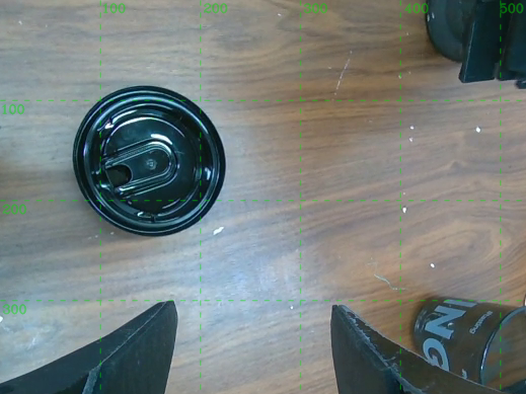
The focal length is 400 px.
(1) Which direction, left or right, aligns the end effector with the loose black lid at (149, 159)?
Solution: left
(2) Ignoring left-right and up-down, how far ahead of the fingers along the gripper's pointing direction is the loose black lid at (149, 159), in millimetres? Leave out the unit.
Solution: 129
